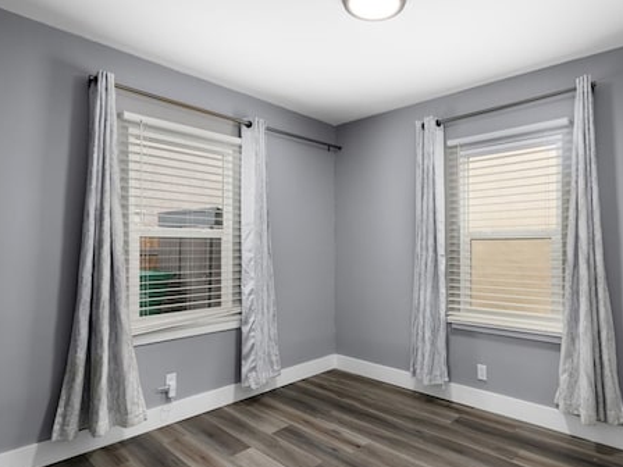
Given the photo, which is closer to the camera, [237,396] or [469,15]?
[469,15]

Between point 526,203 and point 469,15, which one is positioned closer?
point 469,15

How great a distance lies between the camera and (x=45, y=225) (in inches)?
101

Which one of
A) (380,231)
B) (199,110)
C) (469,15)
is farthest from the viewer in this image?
(380,231)

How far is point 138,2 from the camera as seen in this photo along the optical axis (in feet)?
7.74

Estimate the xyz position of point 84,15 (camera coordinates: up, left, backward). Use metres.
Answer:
(1.24, 1.28, -2.53)

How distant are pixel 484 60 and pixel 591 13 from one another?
0.72 metres

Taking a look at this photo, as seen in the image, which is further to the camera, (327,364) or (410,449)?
(327,364)

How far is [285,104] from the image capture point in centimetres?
382

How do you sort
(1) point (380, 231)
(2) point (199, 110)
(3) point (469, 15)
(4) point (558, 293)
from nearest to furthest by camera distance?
1. (3) point (469, 15)
2. (4) point (558, 293)
3. (2) point (199, 110)
4. (1) point (380, 231)

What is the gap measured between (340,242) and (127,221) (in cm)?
204

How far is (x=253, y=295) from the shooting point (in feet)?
11.2

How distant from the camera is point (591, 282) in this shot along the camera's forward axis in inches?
92.3

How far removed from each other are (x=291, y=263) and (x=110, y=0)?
91.8 inches

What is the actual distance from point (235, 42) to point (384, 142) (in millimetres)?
1670

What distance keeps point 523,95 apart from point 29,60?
3207 millimetres

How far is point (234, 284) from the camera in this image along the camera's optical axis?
3460 mm

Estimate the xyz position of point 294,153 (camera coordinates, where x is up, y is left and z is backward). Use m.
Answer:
(0.77, 0.15, -3.95)

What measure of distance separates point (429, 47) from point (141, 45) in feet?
6.23

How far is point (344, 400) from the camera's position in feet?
10.8

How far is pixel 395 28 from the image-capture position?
244 centimetres

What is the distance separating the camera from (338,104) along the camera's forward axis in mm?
3756

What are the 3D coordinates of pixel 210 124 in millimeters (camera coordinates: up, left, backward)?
(861, 776, -3345)
